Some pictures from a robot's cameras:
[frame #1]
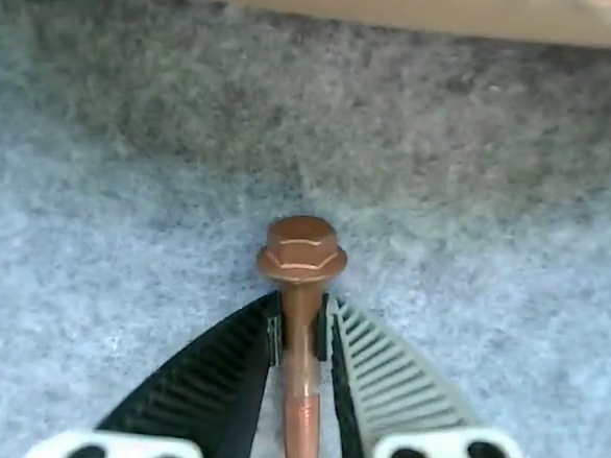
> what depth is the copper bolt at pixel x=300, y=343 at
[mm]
123 millimeters or so.
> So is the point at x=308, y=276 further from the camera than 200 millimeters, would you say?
No
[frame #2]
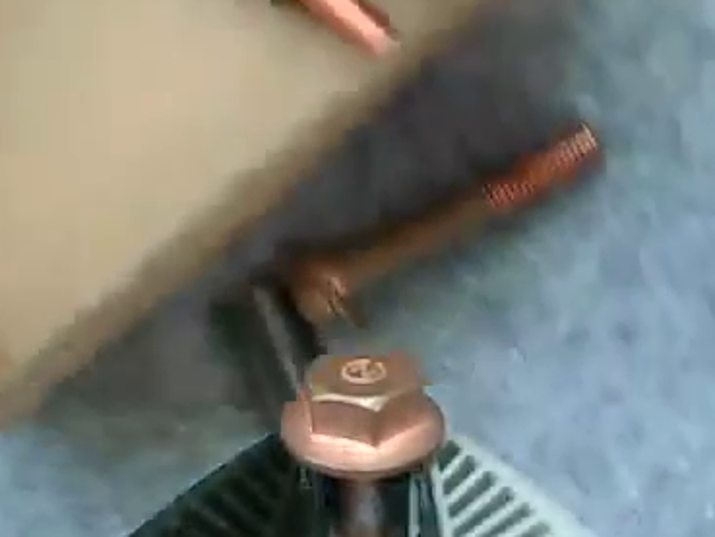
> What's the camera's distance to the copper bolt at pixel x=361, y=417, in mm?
It's about 107 millimeters away.
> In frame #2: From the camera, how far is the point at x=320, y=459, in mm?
Roughly 109 millimeters.
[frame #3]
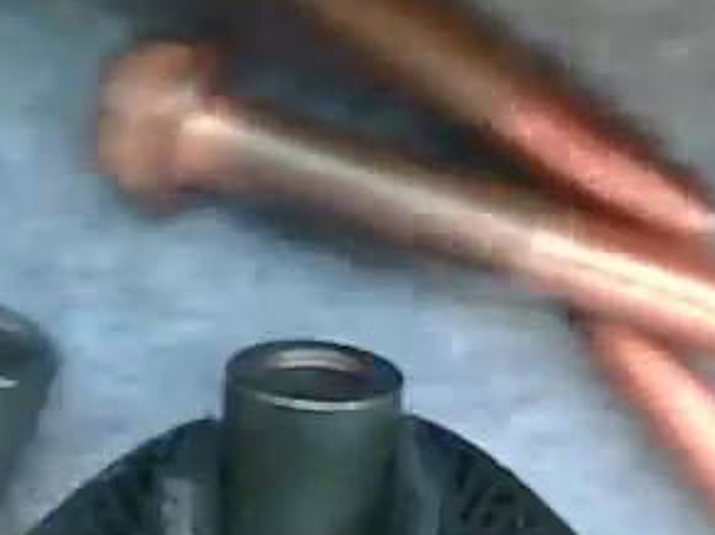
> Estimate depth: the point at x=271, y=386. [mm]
Approximately 110 millimeters.
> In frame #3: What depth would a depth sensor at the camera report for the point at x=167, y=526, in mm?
About 109 millimeters.
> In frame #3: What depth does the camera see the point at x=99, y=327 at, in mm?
It's about 132 millimeters away.
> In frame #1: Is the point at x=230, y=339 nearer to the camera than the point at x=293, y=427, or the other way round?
The nearer one is the point at x=230, y=339.
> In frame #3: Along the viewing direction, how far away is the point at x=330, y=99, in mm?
About 122 millimeters.
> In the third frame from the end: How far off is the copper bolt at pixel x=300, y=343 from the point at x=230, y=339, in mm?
Just about 22 millimeters.
